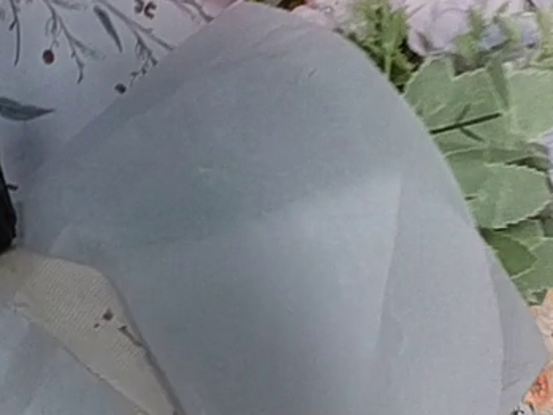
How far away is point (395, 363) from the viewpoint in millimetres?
150

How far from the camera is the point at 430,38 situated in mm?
179

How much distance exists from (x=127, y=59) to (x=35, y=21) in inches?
1.92

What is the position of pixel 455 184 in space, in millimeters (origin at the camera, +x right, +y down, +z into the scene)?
(57, -7, 164)

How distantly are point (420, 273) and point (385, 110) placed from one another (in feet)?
0.170

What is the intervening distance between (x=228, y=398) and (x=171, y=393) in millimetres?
15

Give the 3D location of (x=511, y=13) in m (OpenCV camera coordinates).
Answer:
(0.081, -0.066, 0.166)

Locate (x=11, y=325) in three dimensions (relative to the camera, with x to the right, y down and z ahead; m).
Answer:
(-0.069, 0.031, 0.128)

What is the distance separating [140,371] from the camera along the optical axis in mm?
132

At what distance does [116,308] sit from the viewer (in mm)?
134

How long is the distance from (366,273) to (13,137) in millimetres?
147

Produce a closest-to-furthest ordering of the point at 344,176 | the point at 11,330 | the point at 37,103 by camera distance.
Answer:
the point at 11,330, the point at 344,176, the point at 37,103

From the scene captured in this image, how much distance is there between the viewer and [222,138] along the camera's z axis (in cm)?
15.6

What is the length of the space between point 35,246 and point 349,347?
9.0 cm

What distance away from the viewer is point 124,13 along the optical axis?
0.260 meters

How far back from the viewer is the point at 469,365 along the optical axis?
0.533 feet

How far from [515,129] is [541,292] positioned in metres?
0.069

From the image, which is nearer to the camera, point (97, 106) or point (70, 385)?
point (70, 385)

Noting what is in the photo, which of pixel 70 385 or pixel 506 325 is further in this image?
pixel 506 325

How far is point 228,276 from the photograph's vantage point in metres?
0.143

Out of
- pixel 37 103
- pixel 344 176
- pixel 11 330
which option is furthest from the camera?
pixel 37 103

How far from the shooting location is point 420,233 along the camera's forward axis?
0.517 feet

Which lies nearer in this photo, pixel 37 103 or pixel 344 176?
pixel 344 176
